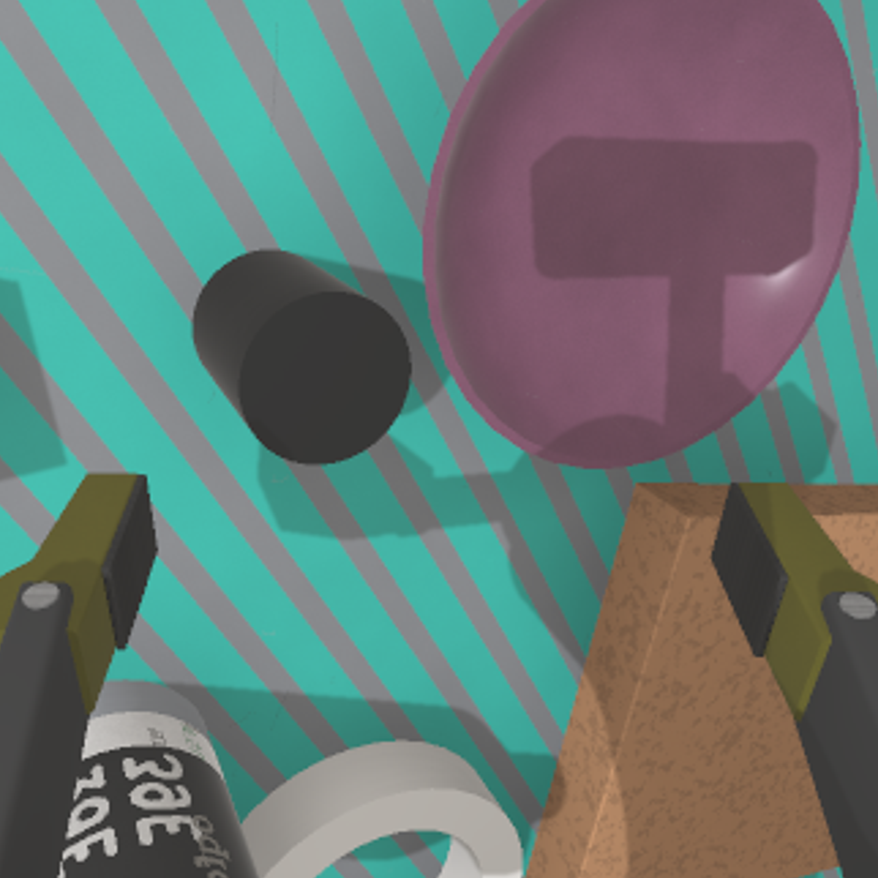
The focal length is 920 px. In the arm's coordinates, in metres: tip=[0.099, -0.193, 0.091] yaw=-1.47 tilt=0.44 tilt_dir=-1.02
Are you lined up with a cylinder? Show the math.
Cylinder: at (301, 355)
Going straight down, the gripper lands at: (327, 406)
Error right in the image ≈ -0.006 m
Error up in the image ≈ 0.012 m
Image right, in the arm's axes = (cos(yaw), sin(yaw)) = (cos(-1.47), sin(-1.47)) = (0.101, -0.995)
Image up, in the arm's axes = (-sin(yaw), cos(yaw)) = (0.995, 0.101)
Move = error right × image right + error up × image up = -0.006 × (0.101, -0.995) + 0.012 × (0.995, 0.101) = (0.011, 0.007) m
New position = tip + move = (0.099, -0.193) + (0.011, 0.007) = (0.110, -0.186) m
Distance to move = √(0.011² + 0.007²) = 0.013 m
Lined up (within 0.02 m)? 0.013 < 0.02, so yes
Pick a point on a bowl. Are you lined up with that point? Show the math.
Bowl: at (642, 197)
Going straight down, the gripper lands at: (327, 406)
Error right in the image ≈ 0.113 m
Error up in the image ≈ 0.035 m
Image right, in the arm's axes = (cos(yaw), sin(yaw)) = (cos(-1.47), sin(-1.47)) = (0.101, -0.995)
Image up, in the arm's axes = (-sin(yaw), cos(yaw)) = (0.995, 0.101)
Move = error right × image right + error up × image up = 0.113 × (0.101, -0.995) + 0.035 × (0.995, 0.101) = (0.046, -0.109) m
New position = tip + move = (0.099, -0.193) + (0.046, -0.109) = (0.145, -0.302) m
Distance to move = √(0.046² + (-0.109)²) = 0.118 m
Lined up (within 0.02 m)? 0.118 ≥ 0.02, so no
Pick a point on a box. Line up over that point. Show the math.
Box: at (710, 718)
Going straight down, the gripper lands at: (327, 406)
Error right in the image ≈ 0.152 m
Error up in the image ≈ -0.147 m
Image right, in the arm's axes = (cos(yaw), sin(yaw)) = (cos(-1.47), sin(-1.47)) = (0.101, -0.995)
Image up, in the arm's axes = (-sin(yaw), cos(yaw)) = (0.995, 0.101)
Move = error right × image right + error up × image up = 0.152 × (0.101, -0.995) + (-0.147) × (0.995, 0.101) = (-0.131, -0.166) m
New position = tip + move = (0.099, -0.193) + (-0.131, -0.166) = (-0.032, -0.359) m
Distance to move = √((-0.131)² + (-0.166)²) = 0.211 m
Already lined up (within 0.02 m)? 0.211 ≥ 0.02, so no
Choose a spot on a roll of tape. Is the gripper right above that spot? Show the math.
Roll of tape: at (380, 805)
Going straight down, the gripper lands at: (327, 406)
Error right in the image ≈ 0.025 m
Error up in the image ≈ -0.145 m
Image right, in the arm's axes = (cos(yaw), sin(yaw)) = (cos(-1.47), sin(-1.47)) = (0.101, -0.995)
Image up, in the arm's axes = (-sin(yaw), cos(yaw)) = (0.995, 0.101)
Move = error right × image right + error up × image up = 0.025 × (0.101, -0.995) + (-0.145) × (0.995, 0.101) = (-0.142, -0.040) m
New position = tip + move = (0.099, -0.193) + (-0.142, -0.040) = (-0.043, -0.233) m
Distance to move = √((-0.142)² + (-0.040)²) = 0.148 m
Lined up (within 0.02 m)? 0.148 ≥ 0.02, so no
